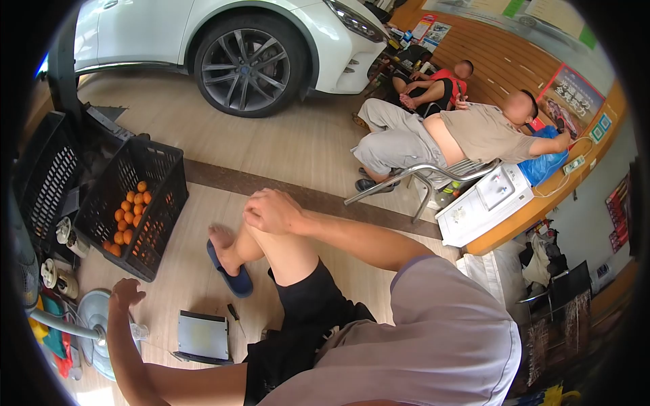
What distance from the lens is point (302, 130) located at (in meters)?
1.406

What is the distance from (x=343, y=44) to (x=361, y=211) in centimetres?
98.7

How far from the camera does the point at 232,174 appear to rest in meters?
0.993

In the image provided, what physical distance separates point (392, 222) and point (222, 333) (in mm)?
1143

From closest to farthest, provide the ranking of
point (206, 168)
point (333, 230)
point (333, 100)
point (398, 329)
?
point (398, 329) < point (333, 230) < point (206, 168) < point (333, 100)

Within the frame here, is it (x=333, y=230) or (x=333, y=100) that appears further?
(x=333, y=100)

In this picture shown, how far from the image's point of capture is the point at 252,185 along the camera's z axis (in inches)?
39.83

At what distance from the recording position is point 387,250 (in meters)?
0.365

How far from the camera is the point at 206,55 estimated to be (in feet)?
2.621

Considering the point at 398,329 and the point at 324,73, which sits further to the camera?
the point at 324,73

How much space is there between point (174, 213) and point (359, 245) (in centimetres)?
77.4

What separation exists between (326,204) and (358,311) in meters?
0.699

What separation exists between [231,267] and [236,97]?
1.051 metres

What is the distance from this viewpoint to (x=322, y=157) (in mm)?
1339

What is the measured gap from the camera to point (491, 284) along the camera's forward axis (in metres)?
1.140

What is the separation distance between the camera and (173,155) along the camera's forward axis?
25.02 inches

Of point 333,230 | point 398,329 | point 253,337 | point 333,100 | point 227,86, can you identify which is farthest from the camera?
point 333,100

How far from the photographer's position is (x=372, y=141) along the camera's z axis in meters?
0.852

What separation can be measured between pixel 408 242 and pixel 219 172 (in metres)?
0.976

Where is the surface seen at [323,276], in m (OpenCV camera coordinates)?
(-0.007, 0.157, 0.460)

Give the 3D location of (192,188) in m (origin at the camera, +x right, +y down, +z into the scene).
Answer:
(-0.644, -0.095, 0.844)

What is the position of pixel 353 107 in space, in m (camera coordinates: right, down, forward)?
(0.268, -1.000, 1.873)

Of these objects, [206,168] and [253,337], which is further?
[206,168]
